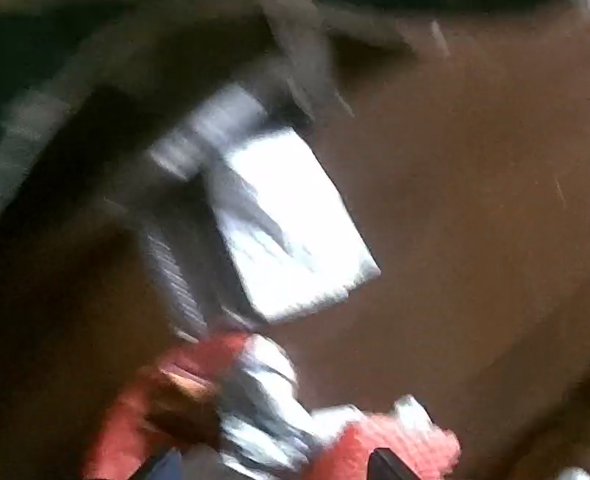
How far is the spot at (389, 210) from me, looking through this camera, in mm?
I'd estimate 379 mm.
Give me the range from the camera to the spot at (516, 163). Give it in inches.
14.7 in from the camera.
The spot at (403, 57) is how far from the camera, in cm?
Its depth is about 40.6 cm.
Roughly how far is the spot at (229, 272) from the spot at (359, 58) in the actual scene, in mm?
193 mm or so.
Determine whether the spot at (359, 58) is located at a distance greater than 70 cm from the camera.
Nope
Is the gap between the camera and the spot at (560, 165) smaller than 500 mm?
Yep
